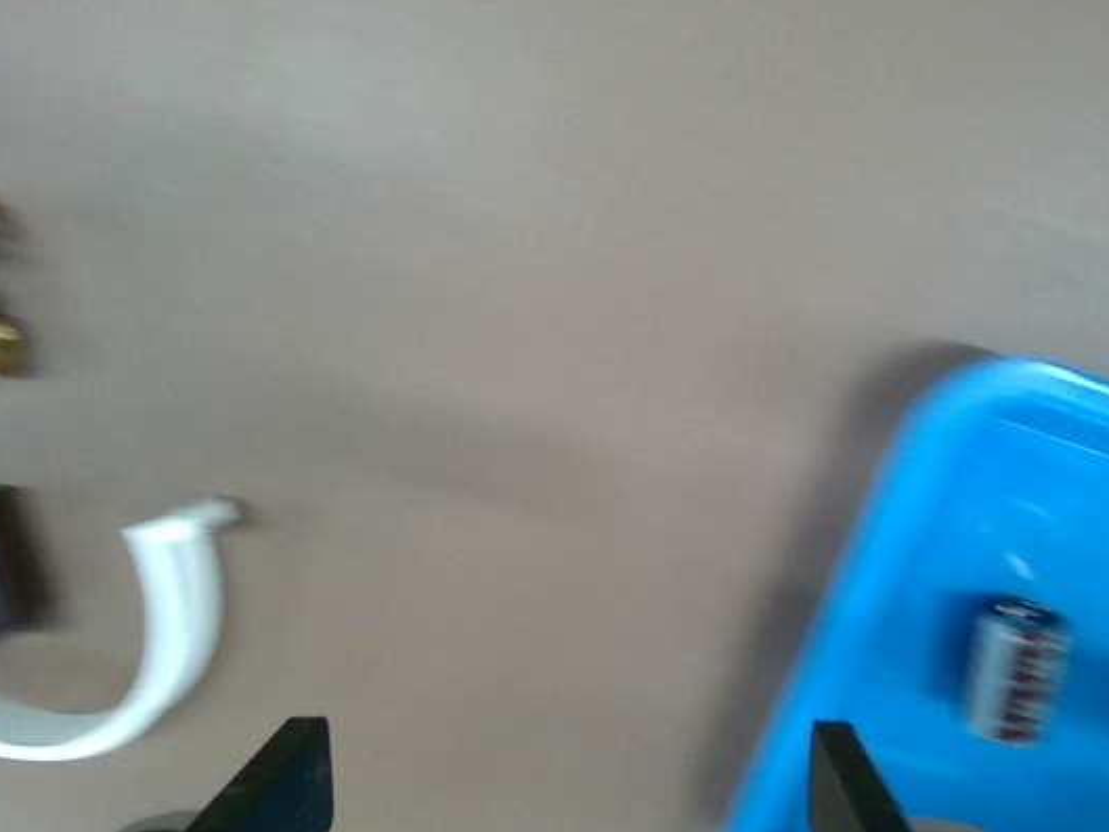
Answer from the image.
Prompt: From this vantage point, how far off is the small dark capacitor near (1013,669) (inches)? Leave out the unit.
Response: 11.1

